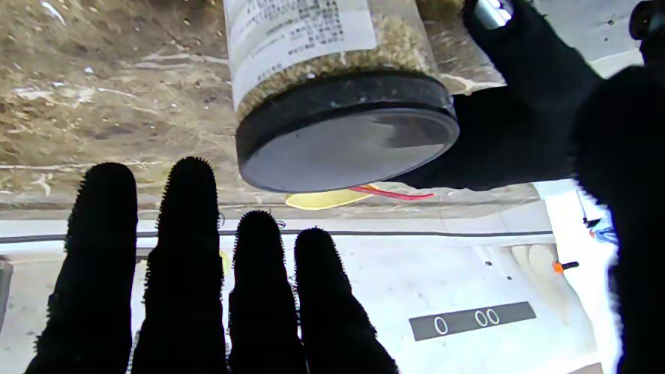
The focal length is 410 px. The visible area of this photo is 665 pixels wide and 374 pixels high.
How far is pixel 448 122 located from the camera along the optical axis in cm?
14.5

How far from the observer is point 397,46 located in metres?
0.14

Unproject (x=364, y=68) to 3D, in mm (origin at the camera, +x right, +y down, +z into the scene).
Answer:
(10, -37, 130)

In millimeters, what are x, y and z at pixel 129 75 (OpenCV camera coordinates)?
(-121, -67, 227)

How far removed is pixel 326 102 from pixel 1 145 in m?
0.28

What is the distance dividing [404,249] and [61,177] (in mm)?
592

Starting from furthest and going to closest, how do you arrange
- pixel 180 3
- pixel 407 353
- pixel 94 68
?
pixel 407 353 → pixel 94 68 → pixel 180 3

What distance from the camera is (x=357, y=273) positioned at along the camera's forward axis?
2.305 ft

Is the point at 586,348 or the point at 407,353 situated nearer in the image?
the point at 407,353

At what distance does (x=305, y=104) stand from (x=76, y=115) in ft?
0.69

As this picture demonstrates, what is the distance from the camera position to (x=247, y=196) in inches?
20.73

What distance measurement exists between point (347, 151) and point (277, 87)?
3.6 centimetres

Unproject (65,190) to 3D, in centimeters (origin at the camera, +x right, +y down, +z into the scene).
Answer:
(-27.0, 0.4, 38.2)

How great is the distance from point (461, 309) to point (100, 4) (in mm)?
760

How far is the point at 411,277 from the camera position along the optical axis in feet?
2.50

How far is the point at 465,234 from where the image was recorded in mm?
895

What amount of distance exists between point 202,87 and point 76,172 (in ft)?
0.59

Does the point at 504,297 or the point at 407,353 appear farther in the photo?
the point at 504,297

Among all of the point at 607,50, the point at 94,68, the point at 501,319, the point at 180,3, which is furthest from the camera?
the point at 501,319

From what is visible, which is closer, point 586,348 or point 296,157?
point 296,157

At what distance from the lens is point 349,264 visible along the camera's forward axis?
70.4 centimetres

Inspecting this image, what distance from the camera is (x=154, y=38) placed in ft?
0.66

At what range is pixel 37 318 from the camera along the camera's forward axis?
16.88 inches
